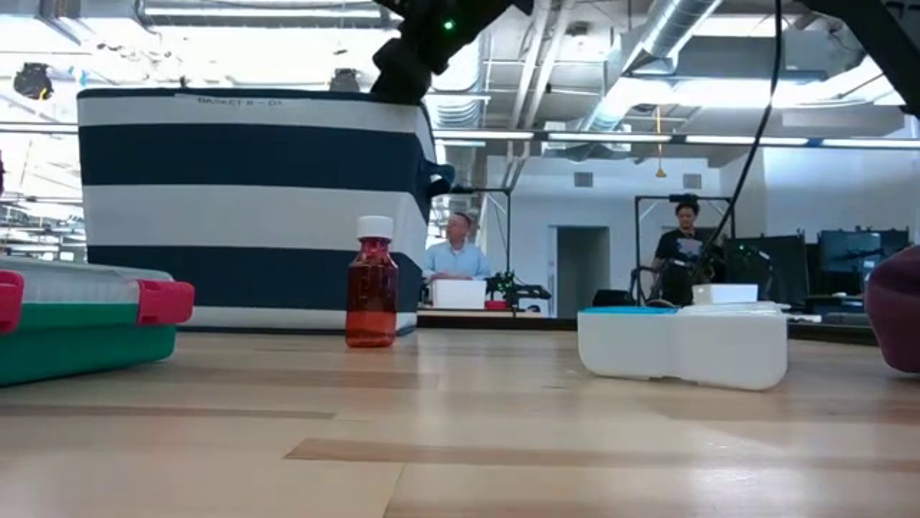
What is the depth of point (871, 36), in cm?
41.2
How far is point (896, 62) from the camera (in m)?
0.403
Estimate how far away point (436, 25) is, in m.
0.494
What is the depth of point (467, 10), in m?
0.477
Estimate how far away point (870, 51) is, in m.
0.421
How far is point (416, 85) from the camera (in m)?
0.473
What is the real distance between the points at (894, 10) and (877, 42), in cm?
2.7
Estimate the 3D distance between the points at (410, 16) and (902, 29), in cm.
43.6
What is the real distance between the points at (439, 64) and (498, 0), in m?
0.092
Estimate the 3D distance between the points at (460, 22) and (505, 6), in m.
0.048
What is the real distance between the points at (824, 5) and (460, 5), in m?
0.341
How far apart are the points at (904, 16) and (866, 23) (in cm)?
2.7
